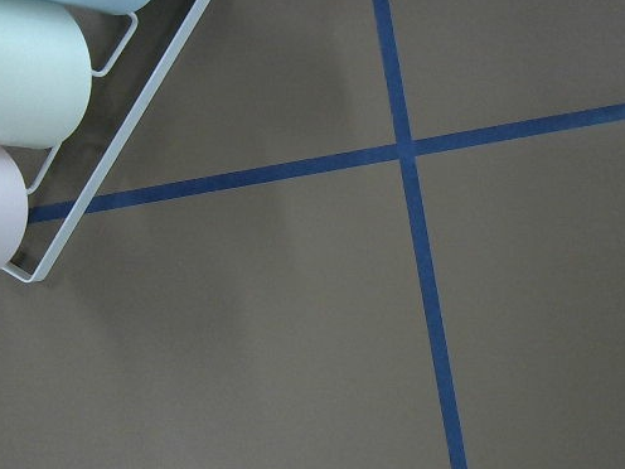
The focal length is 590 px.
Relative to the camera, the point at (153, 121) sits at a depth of 38 centimetres.
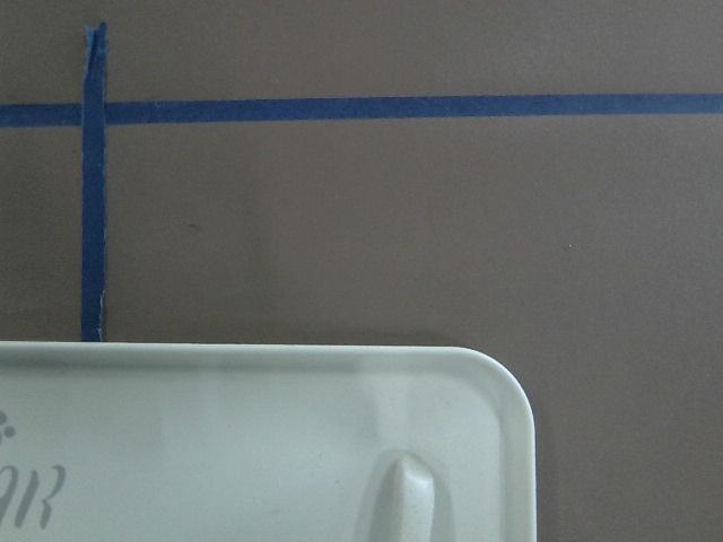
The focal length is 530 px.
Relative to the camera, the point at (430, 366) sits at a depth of 22 centimetres.
